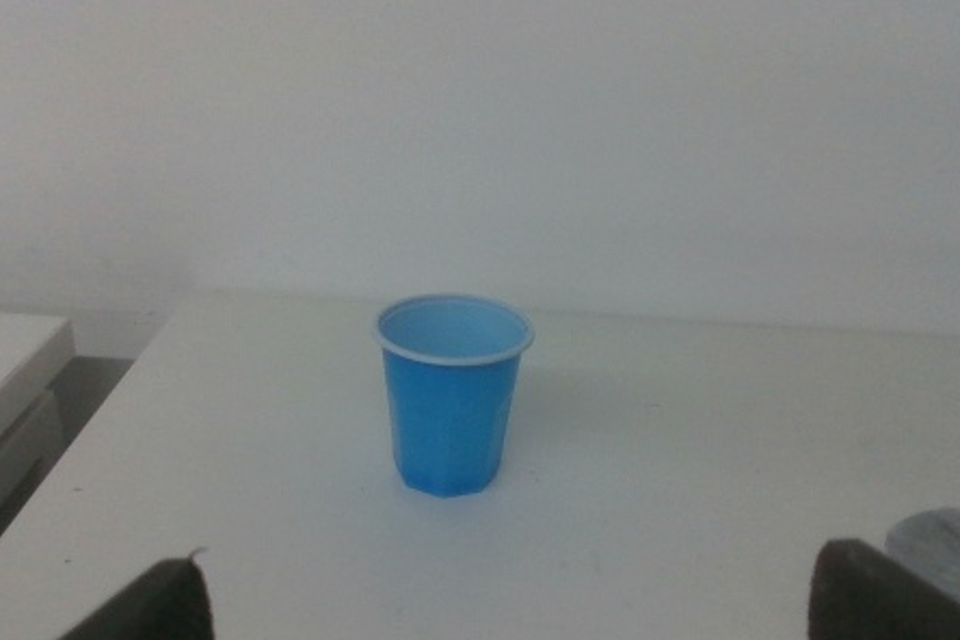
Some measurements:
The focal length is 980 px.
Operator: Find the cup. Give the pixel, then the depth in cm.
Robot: (452, 392), 42.0 centimeters
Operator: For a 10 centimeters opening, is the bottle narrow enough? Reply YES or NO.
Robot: no bottle in this image
